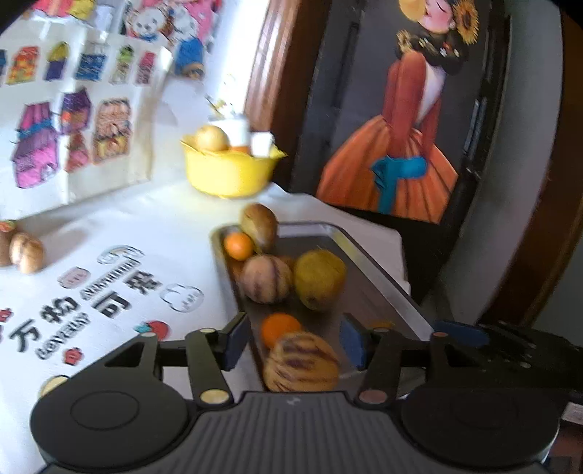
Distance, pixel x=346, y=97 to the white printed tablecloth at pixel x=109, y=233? Around 75.5 centimeters
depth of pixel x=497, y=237 Around 100.9 centimeters
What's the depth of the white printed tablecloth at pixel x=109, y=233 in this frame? Around 31.5 centimeters
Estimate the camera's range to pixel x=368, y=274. Around 34.5 centimeters
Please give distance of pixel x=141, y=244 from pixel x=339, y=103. Around 71.4 centimeters
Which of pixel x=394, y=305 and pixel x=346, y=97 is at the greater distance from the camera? Pixel x=346, y=97
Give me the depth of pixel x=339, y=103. Around 74.3 centimeters
